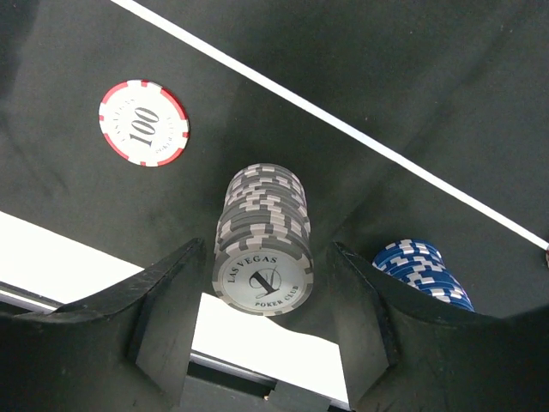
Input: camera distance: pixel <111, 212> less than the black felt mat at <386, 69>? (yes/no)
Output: No.
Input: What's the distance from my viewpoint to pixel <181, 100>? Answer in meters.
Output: About 0.149 meters.
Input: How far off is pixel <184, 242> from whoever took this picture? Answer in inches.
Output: Pixel <184, 242> sits about 7.5 inches away.
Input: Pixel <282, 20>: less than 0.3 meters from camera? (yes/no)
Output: Yes.
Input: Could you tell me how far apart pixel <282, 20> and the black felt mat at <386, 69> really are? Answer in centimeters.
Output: approx 4.7 centimeters
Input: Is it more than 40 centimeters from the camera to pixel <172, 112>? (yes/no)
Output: No.
